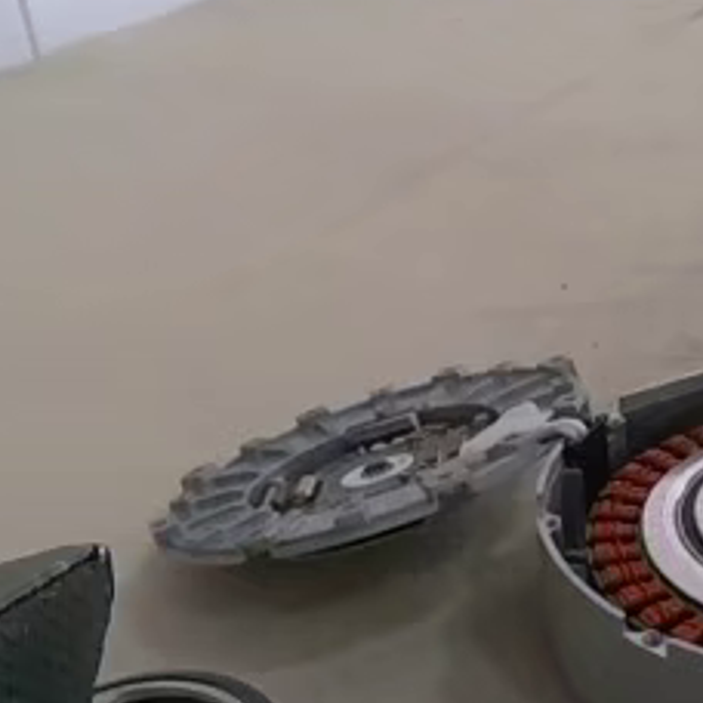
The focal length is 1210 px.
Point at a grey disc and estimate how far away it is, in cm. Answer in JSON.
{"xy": [368, 467], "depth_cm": 24.4}
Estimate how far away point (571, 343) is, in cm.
31.0
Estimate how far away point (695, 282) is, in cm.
33.3
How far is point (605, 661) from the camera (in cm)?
18.0
